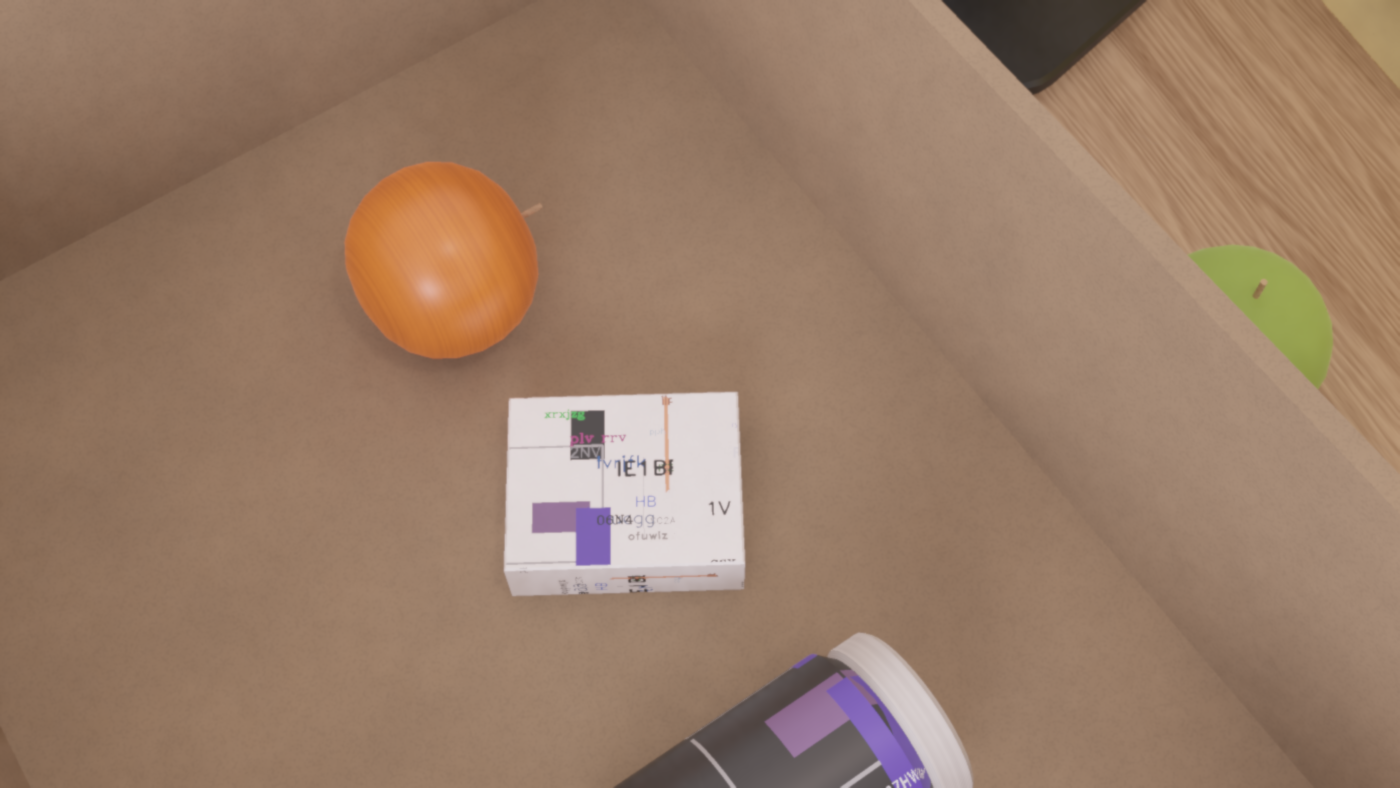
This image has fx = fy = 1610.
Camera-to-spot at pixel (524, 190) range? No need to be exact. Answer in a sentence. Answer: The z-distance from the camera to the spot at pixel (524, 190) is 70 cm.
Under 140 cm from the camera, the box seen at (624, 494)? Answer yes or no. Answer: yes
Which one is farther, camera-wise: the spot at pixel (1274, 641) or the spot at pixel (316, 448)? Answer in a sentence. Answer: In terms of distance to the camera, between the spot at pixel (1274, 641) and the spot at pixel (316, 448) the larger belongs to the spot at pixel (316, 448).
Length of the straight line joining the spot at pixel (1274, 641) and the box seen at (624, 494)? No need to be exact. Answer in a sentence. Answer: The segment joining the spot at pixel (1274, 641) and the box seen at (624, 494) has a length of 24 cm.
